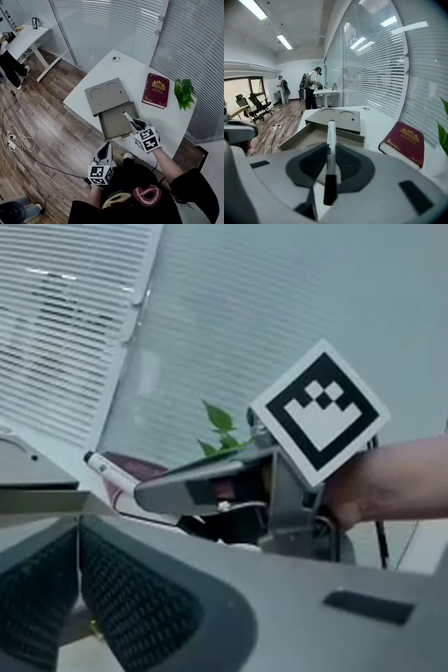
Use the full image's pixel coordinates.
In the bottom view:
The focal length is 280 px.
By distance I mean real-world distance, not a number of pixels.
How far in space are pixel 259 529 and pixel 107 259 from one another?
75.7 cm

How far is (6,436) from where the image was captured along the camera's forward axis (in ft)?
1.194

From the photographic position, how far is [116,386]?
675 millimetres

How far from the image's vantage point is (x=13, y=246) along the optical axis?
52.1 centimetres

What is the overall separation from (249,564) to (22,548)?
0.071 metres

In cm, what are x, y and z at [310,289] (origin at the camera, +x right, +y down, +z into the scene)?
(28.0, -42.4, 77.5)

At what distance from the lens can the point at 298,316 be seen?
2.542 feet

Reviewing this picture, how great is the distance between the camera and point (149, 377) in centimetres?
69.9

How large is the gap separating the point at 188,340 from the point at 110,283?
0.873 feet

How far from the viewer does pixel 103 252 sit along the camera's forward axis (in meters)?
0.605

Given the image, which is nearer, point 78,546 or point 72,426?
point 78,546

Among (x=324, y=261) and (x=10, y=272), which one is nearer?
(x=10, y=272)

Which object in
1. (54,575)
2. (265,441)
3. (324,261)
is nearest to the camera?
(54,575)

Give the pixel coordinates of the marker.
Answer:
[109, 470]

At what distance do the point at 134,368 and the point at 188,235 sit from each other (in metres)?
0.416

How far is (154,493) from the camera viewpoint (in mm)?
218

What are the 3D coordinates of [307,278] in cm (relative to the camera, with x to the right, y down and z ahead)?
(27.6, -45.6, 76.8)

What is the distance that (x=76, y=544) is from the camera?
97 millimetres
